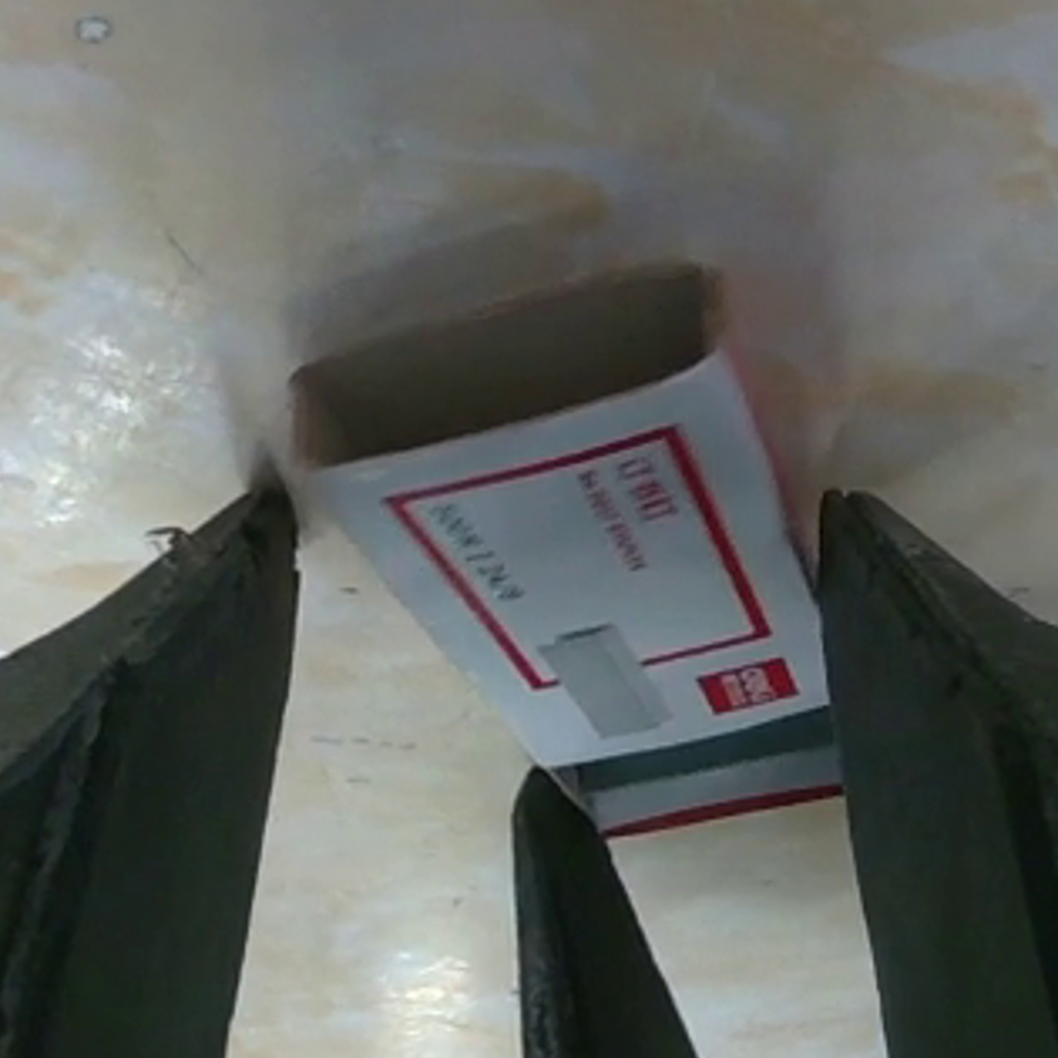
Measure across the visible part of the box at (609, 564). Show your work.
Actual size ≈ 3.7 cm
Edges: (420, 617), (779, 517)
Size in pixels = √((779 − 420)² + (617 − 517)²) = 373 px
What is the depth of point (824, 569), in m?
0.14
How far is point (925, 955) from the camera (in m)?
0.10
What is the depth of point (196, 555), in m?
0.12
